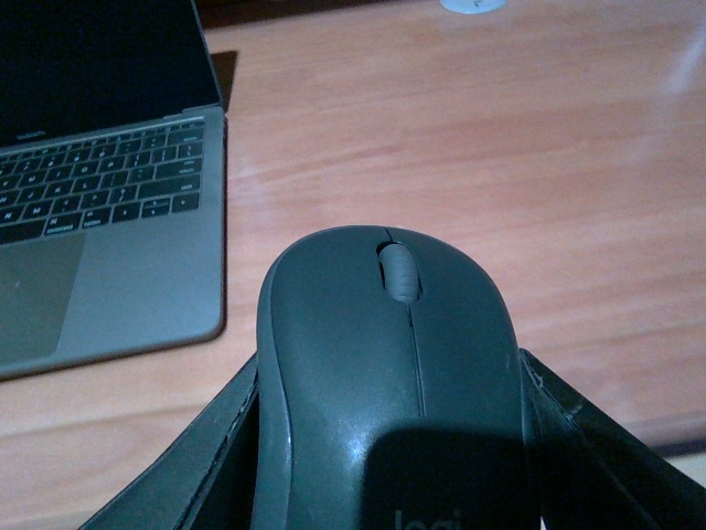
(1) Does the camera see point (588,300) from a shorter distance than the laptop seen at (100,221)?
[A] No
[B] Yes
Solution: B
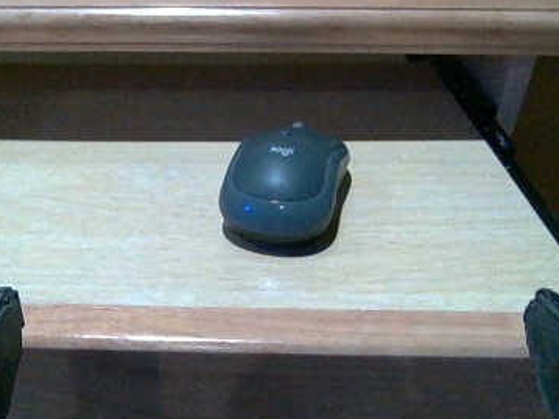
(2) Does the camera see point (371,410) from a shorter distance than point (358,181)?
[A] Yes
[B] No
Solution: A
